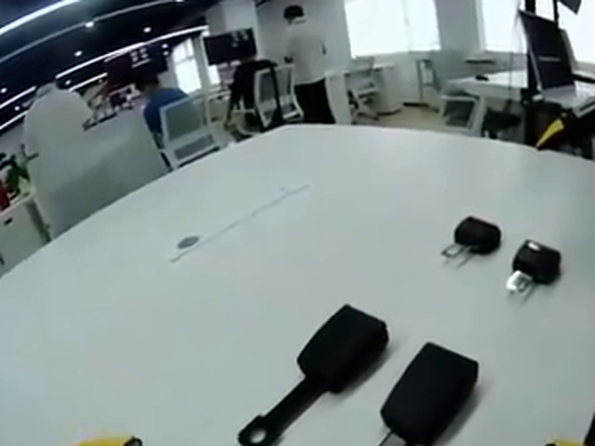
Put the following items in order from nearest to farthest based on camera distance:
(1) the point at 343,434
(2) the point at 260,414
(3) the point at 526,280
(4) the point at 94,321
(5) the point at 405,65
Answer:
1. (1) the point at 343,434
2. (2) the point at 260,414
3. (3) the point at 526,280
4. (4) the point at 94,321
5. (5) the point at 405,65

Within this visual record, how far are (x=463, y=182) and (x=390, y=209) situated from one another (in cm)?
15.4

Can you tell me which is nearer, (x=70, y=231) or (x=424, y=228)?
(x=424, y=228)

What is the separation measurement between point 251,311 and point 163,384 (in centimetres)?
12.9

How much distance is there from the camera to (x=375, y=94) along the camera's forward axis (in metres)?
4.45

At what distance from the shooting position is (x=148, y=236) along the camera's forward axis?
26.11 inches

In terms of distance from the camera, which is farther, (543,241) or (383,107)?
(383,107)

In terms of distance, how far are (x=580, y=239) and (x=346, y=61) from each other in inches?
218.08

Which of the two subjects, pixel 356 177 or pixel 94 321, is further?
pixel 356 177

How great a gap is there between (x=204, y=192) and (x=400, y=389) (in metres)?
0.67

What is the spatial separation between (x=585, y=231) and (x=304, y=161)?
1.970ft

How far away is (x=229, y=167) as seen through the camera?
934 millimetres

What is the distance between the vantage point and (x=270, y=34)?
244.94 inches

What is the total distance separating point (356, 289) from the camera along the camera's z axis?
0.38m

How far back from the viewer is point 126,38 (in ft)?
18.57

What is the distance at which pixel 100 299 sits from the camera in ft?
1.63

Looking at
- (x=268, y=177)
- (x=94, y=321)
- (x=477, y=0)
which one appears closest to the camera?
(x=94, y=321)

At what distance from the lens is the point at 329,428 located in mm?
242

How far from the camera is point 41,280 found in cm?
63.7

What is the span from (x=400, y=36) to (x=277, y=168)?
461.9 centimetres

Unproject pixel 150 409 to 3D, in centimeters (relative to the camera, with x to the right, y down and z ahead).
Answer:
(-14.9, 17.3, 29.3)

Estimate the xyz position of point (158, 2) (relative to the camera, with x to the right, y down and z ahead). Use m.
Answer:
(-2.400, -3.722, 4.873)

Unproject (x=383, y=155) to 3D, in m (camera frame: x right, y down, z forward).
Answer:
(0.186, -0.152, 0.765)
